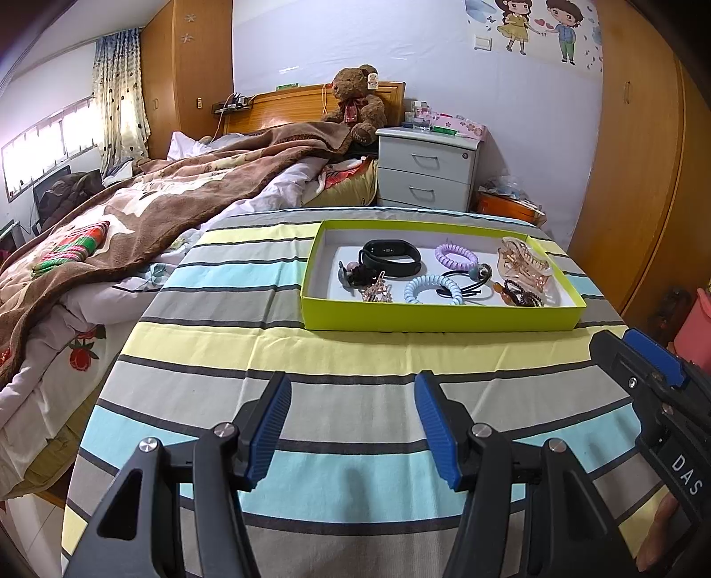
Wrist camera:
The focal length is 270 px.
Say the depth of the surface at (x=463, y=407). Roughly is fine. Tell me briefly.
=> The depth of the surface at (x=463, y=407) is 9 centimetres.
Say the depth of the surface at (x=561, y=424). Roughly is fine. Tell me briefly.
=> The depth of the surface at (x=561, y=424) is 15 centimetres.
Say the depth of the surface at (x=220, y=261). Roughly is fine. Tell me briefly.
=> The depth of the surface at (x=220, y=261) is 31 centimetres.
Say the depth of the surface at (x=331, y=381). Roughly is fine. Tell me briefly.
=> The depth of the surface at (x=331, y=381) is 19 centimetres.
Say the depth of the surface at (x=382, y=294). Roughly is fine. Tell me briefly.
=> The depth of the surface at (x=382, y=294) is 25 centimetres.
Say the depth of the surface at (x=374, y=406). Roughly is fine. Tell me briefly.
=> The depth of the surface at (x=374, y=406) is 17 centimetres.
